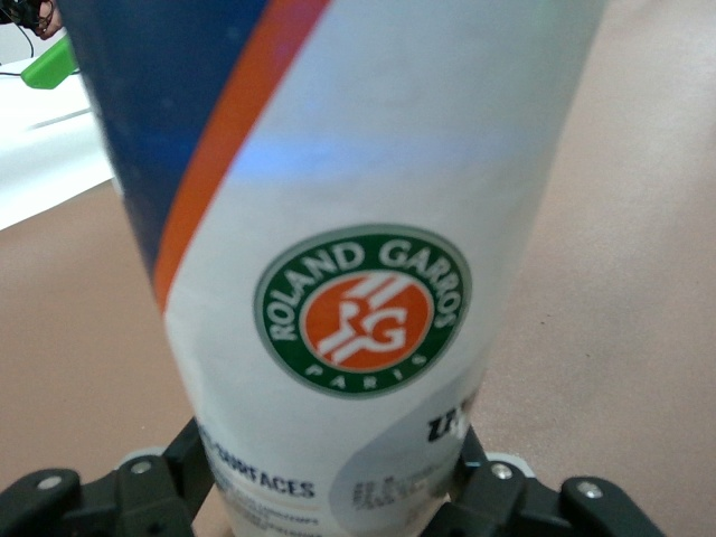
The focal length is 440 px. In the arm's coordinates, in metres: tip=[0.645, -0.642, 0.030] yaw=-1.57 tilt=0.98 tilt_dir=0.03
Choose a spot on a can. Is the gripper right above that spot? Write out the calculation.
Can: at (331, 165)
Going straight down, the gripper lands at: (342, 476)
Gap right in the image ≈ 0.015 m, after correcting for the viewing angle (in raw pixels, the point is left of the landing spot)
Gap up in the image ≈ -0.040 m, after correcting for the viewing angle (in raw pixels, the point is above the landing spot)
Image right, in the arm's axes = (cos(yaw), sin(yaw)) = (cos(-1.57), sin(-1.57)) = (0.001, -1.000)
Image up, in the arm's axes = (-sin(yaw), cos(yaw)) = (1.000, 0.001)
Move = gap right × image right + gap up × image up = 0.015 × (0.001, -1.000) + (-0.040) × (1.000, 0.001) = (-0.040, -0.015) m
Target = tip + move = (0.645, -0.642) + (-0.040, -0.015) = (0.605, -0.657) m
Distance to move = √((-0.040)² + (-0.015)²) = 0.043 m
Lined up (within 0.02 m)? 0.043 ≥ 0.02, so no
